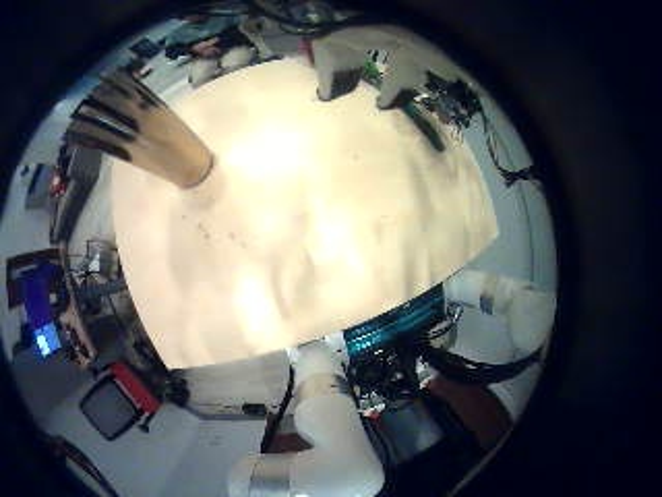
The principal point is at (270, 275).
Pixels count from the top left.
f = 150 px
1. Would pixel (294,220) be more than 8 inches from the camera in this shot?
yes
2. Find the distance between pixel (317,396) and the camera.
184 millimetres
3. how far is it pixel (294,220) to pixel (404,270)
246 millimetres
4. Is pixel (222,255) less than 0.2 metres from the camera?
no
